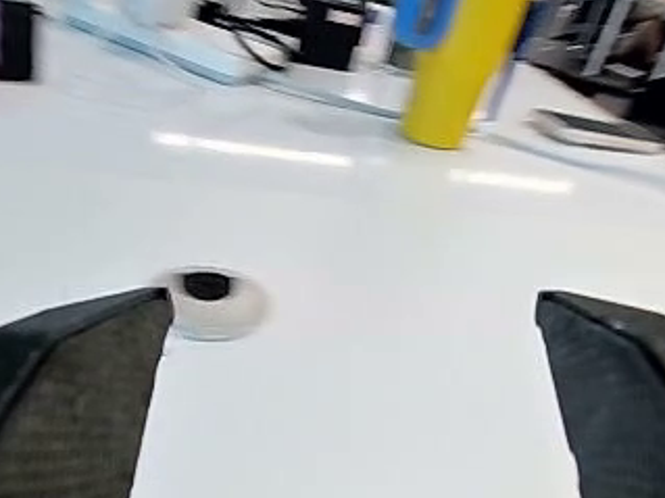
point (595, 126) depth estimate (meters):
0.75
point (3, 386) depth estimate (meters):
0.06
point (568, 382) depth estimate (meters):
0.09
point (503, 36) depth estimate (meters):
0.56
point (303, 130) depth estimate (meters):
0.56
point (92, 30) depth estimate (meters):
0.67
